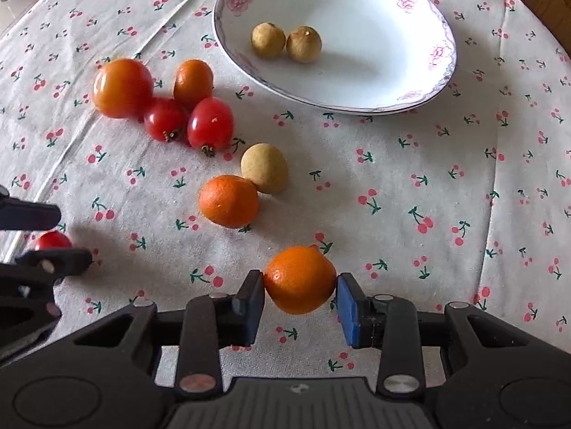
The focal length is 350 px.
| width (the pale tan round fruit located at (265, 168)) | 31 millimetres |
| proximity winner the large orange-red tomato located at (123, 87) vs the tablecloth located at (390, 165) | the large orange-red tomato |
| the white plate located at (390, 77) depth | 244 millimetres |
